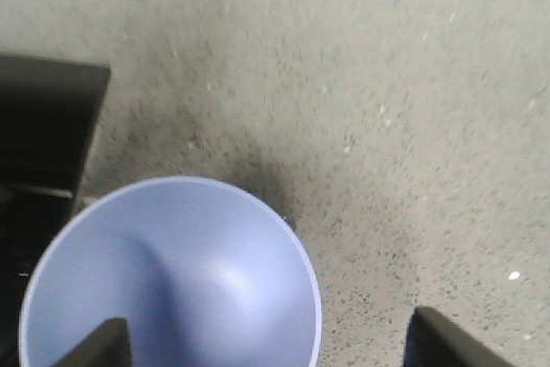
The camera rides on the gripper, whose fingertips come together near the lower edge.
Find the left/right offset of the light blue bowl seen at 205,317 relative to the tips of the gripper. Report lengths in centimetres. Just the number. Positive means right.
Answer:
-3.9
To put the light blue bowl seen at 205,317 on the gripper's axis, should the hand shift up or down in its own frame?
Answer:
down
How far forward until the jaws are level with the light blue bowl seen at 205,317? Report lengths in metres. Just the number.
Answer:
0.177
